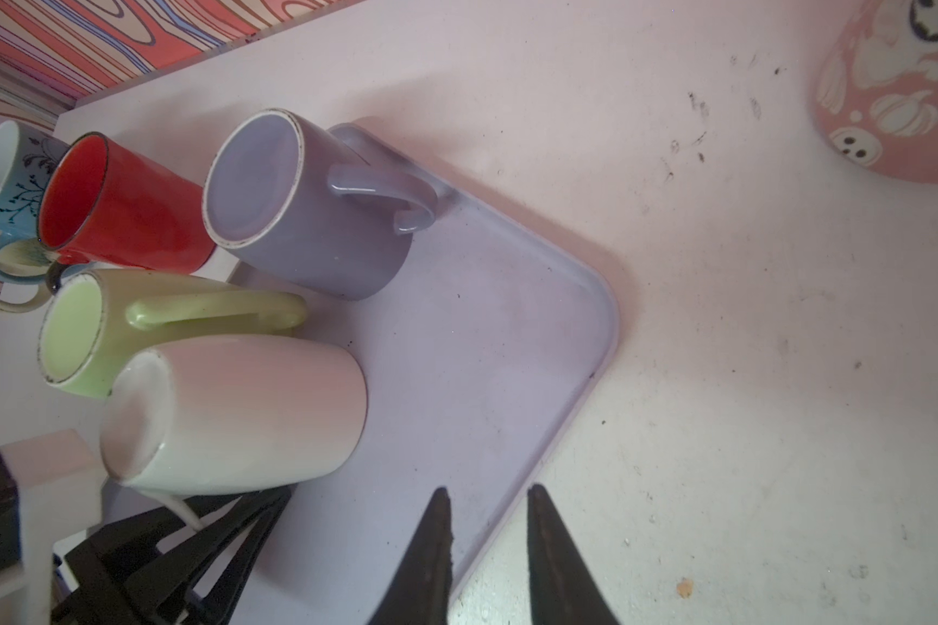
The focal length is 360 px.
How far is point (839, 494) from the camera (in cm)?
14.8
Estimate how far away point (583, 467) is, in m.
0.18
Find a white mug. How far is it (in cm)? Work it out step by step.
Pixel: (233, 413)
Endpoints: (198, 337), (263, 488)
Span in pixels = sqrt((263 - 198)**2 + (488 - 337)**2) = 164 px
True span ~ 8.0 cm
Depth = focal length * true span / span in pixels = 360 * 8.0 / 164 = 17.6 cm
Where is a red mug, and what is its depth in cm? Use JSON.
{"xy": [121, 212], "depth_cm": 26.4}
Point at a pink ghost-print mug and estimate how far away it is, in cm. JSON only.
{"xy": [892, 80], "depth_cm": 13.3}
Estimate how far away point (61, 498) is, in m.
0.13
